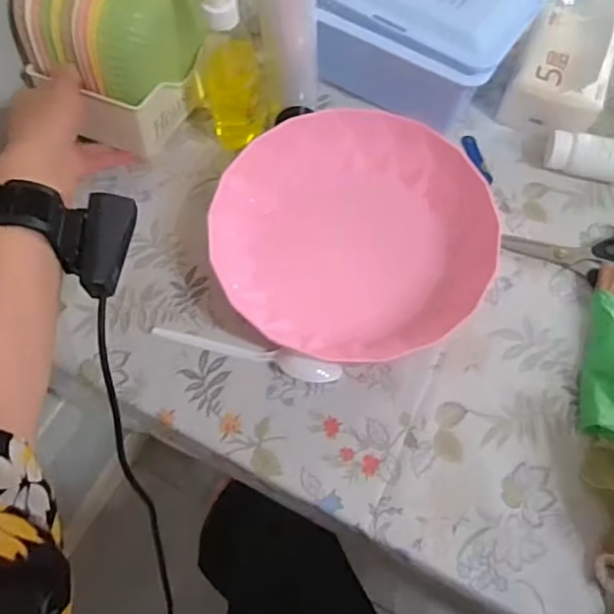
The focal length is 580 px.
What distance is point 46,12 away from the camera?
1.515ft

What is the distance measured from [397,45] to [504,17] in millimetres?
106

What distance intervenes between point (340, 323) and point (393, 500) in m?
0.14

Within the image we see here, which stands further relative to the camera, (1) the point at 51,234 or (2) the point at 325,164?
(2) the point at 325,164

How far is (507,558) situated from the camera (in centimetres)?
43.4

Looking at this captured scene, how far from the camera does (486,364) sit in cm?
48.8

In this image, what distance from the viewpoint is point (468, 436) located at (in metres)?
0.47

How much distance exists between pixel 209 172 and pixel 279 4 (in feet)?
0.57

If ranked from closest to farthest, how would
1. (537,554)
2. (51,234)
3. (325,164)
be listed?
(51,234)
(537,554)
(325,164)

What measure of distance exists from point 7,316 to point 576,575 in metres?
0.42

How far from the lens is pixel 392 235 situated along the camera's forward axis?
54.8cm

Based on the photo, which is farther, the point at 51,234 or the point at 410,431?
the point at 410,431

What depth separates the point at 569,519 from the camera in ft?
1.45

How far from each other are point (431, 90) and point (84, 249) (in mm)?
410

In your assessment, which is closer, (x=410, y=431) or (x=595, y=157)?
(x=410, y=431)

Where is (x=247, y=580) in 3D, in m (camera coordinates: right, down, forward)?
(-0.061, 0.291, 0.679)

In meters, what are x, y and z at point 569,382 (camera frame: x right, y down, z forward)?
(0.220, 0.061, 0.480)

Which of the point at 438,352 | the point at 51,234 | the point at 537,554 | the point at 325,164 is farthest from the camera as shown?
the point at 325,164

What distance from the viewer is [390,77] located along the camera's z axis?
0.62 meters

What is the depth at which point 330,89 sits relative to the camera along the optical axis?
24.12 inches

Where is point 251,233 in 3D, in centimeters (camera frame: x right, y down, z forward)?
(-4.9, -6.9, 53.1)

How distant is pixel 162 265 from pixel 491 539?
0.35 metres

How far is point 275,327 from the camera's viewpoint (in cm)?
49.0
